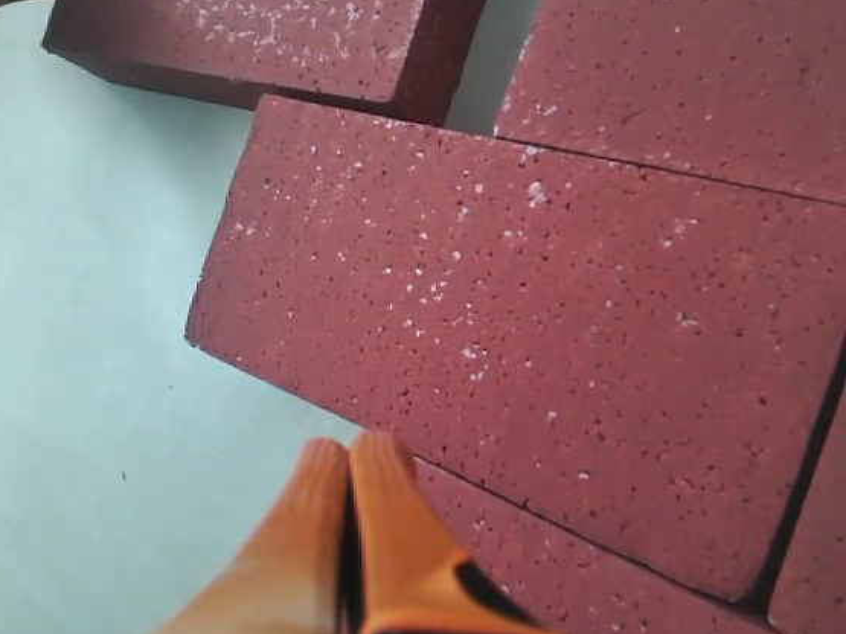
Prompt: The speckled brick at (599,339), left or right of the fingertips, and how much in centimeters?
Response: right by 8.1 cm

Prompt: The speckled brick at (599,339) — how far ahead of the fingertips along the approach axis in centimeters?
Response: 12.1 cm

